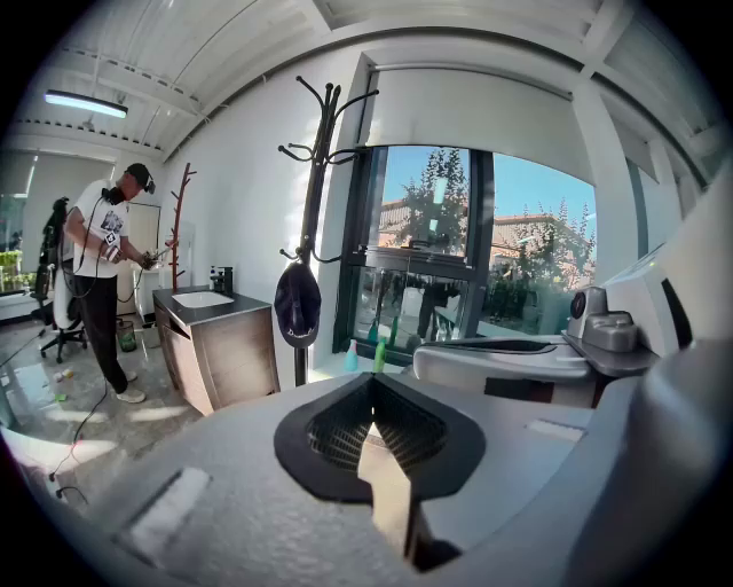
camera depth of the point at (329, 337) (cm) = 100.3
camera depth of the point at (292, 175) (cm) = 79.7
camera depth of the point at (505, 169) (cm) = 67.2
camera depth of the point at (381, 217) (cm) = 96.8
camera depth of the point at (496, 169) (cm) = 68.9
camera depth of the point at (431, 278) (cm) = 99.7
